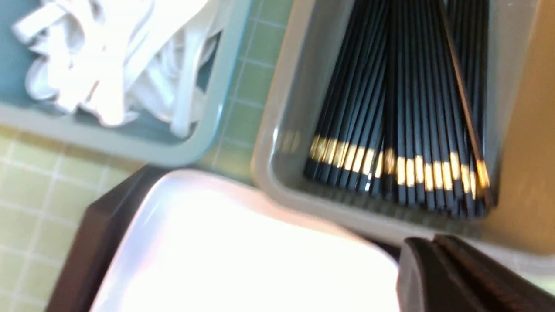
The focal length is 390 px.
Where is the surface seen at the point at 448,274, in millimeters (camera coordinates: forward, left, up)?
(88, -38, -27)

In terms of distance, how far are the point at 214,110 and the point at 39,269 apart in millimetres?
245

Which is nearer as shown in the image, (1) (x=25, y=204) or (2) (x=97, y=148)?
(2) (x=97, y=148)

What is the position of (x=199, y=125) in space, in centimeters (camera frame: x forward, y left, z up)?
(27.5, 5.4, 2.1)

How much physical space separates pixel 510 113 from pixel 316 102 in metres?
0.166

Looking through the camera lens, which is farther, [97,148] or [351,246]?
[351,246]

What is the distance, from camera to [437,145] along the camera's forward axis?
328mm

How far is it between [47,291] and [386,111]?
1.144ft

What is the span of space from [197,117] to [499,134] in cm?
25.3

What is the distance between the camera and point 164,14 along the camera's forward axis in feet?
1.053

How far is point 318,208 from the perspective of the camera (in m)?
0.263

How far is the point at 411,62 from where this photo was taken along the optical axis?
0.343 metres

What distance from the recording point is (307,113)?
0.332 metres

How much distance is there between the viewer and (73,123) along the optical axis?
0.932 ft

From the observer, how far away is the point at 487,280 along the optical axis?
85mm

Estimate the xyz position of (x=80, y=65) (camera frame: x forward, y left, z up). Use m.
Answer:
(0.323, 0.158, 0.073)

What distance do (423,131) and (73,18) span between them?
30.3 cm

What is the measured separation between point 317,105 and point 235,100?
7.8 cm

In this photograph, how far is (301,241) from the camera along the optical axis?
34.8cm

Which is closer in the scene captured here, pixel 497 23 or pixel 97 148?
pixel 97 148

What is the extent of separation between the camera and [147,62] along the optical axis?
321mm
